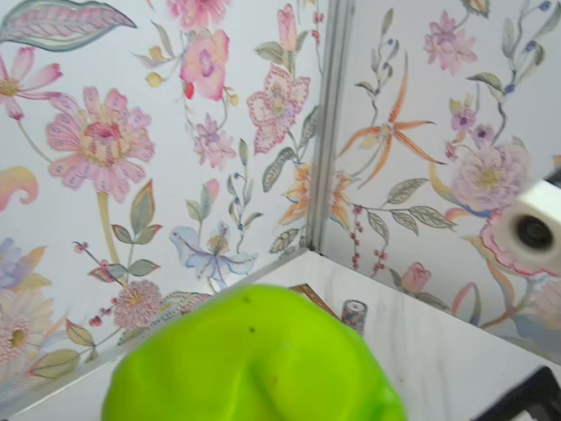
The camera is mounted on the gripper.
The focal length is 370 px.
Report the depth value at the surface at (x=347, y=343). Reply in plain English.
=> The distance from the camera to the surface at (x=347, y=343) is 0.071 m.
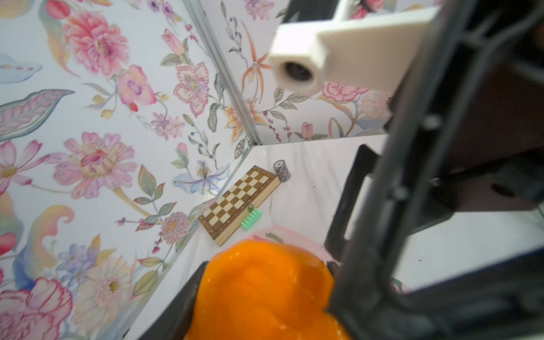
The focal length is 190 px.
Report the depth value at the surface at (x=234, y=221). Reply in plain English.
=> The distance from the camera to the surface at (x=234, y=221) is 0.506 m.
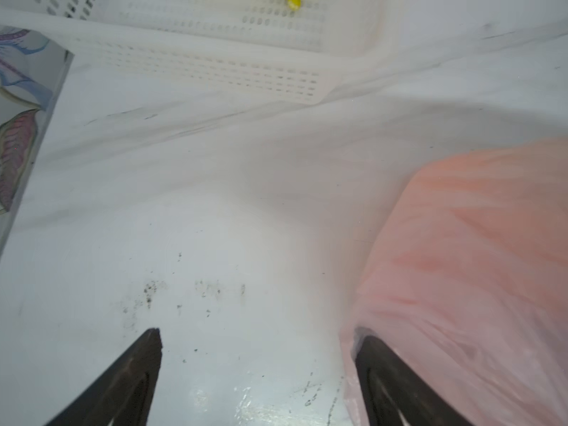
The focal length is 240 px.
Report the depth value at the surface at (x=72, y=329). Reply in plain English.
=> The distance from the camera to the surface at (x=72, y=329) is 0.226 m.
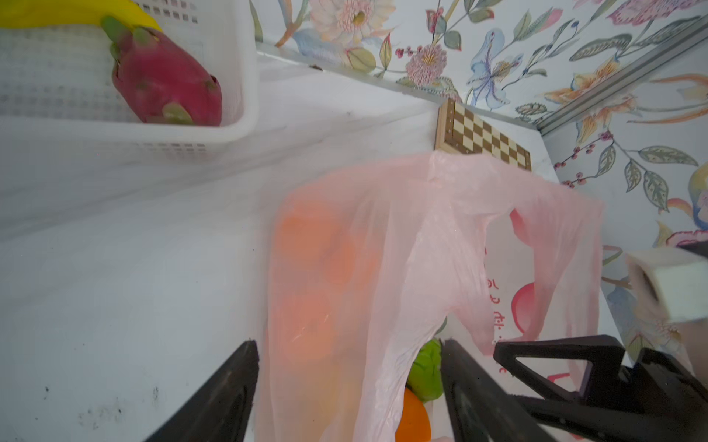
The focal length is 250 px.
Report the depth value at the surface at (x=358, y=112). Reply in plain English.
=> The distance from the camera to the surface at (x=358, y=112) is 0.434 m.
